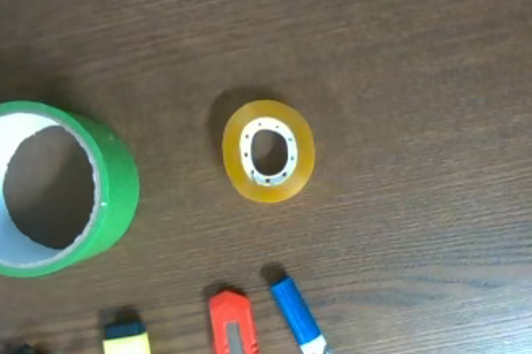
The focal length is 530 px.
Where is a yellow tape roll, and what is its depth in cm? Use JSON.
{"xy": [262, 115], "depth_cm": 29.3}
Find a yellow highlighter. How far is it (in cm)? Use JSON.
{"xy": [126, 343], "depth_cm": 30.1}
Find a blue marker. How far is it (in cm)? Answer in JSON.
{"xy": [317, 353], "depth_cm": 30.0}
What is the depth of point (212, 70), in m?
0.313
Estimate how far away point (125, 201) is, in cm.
29.0
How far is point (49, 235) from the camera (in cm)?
31.5
